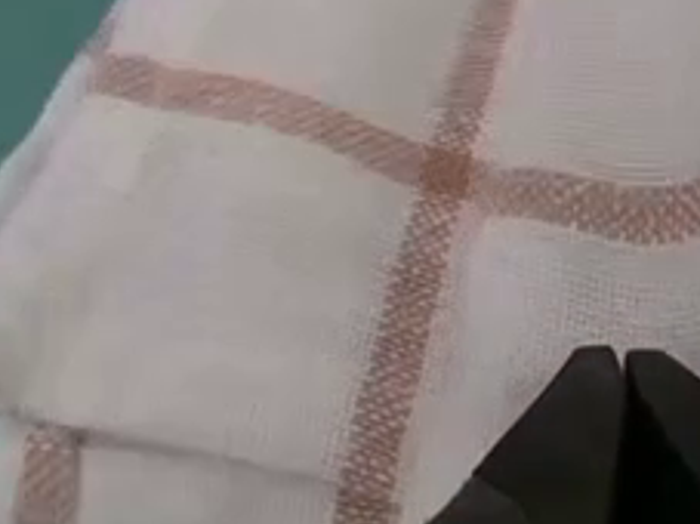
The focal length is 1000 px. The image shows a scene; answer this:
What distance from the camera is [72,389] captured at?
136 millimetres

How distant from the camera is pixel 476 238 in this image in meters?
0.132

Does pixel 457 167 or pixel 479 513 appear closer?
pixel 479 513

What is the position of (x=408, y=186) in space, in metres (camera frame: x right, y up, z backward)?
(0.009, 0.010, -0.138)

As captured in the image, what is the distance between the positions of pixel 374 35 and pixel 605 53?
3.5 cm

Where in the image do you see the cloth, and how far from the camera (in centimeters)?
(581, 127), 12.8 centimeters

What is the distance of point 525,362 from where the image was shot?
4.62 inches

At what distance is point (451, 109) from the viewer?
0.141m

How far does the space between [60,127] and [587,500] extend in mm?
102

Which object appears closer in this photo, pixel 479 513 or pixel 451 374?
pixel 479 513

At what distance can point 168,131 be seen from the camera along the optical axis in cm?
14.4

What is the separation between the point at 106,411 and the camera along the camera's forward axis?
5.31 inches

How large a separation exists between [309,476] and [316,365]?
0.014m

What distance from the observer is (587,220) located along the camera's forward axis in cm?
12.3

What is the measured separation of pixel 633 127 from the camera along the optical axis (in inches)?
4.86

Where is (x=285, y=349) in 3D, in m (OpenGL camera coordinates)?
(-0.008, -0.011, -0.134)

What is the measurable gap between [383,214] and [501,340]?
0.027m
